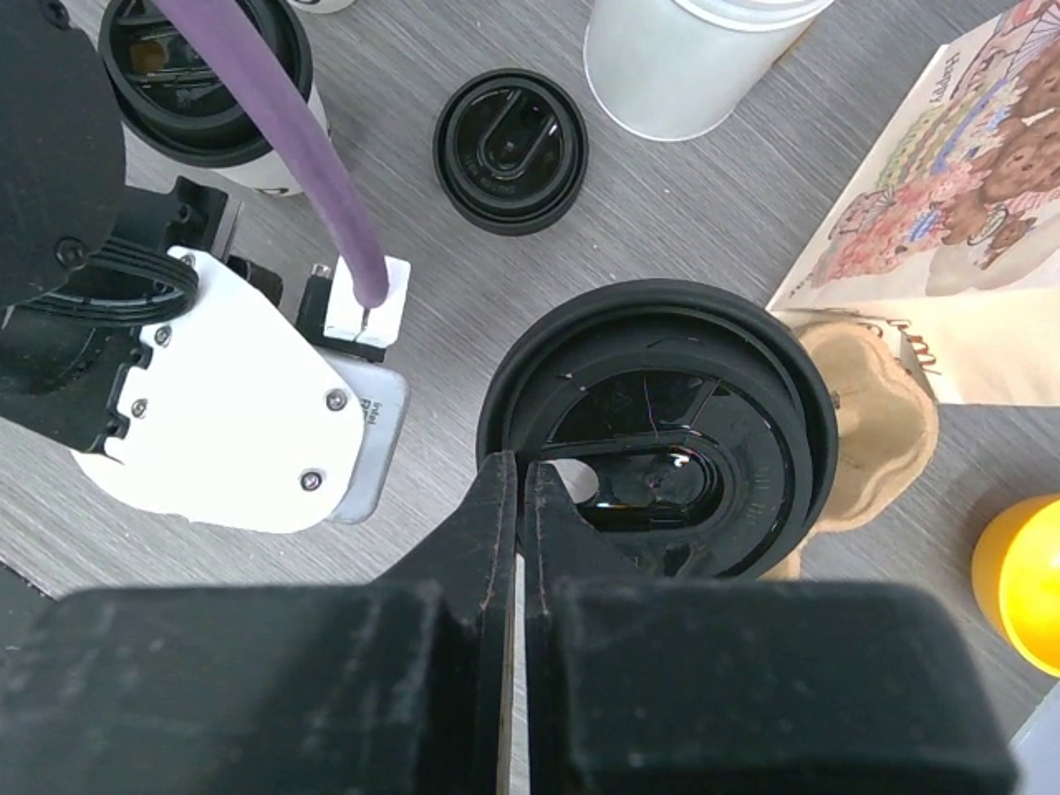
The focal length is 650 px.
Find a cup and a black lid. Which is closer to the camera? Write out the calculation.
Cup: pixel (671, 65), depth ≈ 32.0 cm
Black lid: pixel (509, 136), depth ≈ 35.8 cm
Compare the depths: 32.0 < 35.8
Closer: cup
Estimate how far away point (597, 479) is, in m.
0.156
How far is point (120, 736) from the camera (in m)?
0.030
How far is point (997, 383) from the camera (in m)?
0.321
